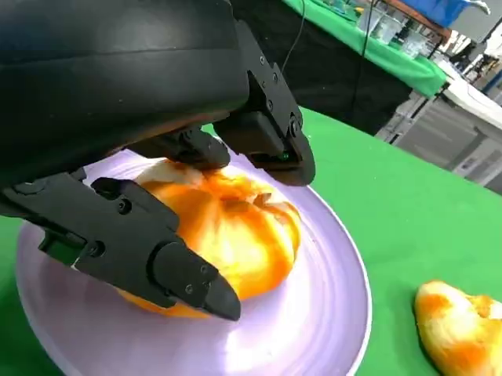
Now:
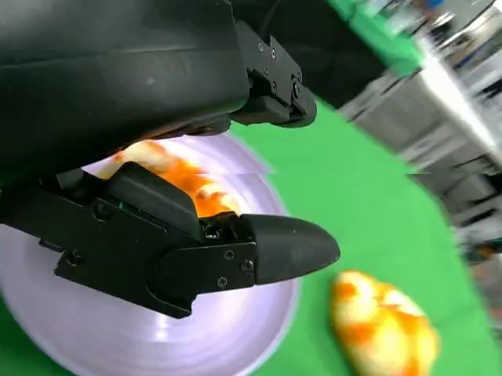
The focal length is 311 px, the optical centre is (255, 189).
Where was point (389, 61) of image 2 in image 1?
[413, 82]
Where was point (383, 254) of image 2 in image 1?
[464, 266]
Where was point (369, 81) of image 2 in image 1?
[397, 106]
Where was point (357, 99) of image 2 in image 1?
[387, 126]
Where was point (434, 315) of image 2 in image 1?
out of view
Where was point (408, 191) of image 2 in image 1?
[471, 200]
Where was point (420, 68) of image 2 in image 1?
[448, 83]
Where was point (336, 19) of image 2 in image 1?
[350, 55]
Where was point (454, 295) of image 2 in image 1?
out of view
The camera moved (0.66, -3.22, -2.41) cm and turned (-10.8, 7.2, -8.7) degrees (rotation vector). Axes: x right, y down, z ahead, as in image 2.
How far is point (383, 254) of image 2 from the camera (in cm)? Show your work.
Same point in image 1: (464, 266)
Lens distortion: small
With the camera's turn undone = (464, 266) rotated by (10.8, -7.2, 8.7) degrees = (397, 228)
Shift in y = 228 − 254 = -26 px
Pixels from centre = 228 − 189 = 39 px
Depth = (focal length × move down − pixels from centre × move ahead) / shift = (311 × (-3.22) − 39 × (-2.41)) / (-26) = (-1001.42 − (-93.99)) / (-26) = -907.43 / (-26) = 34.9 cm
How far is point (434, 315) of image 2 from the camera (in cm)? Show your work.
Same point in image 1: out of view, so can't triangulate
Depth ≈ 34.7 cm
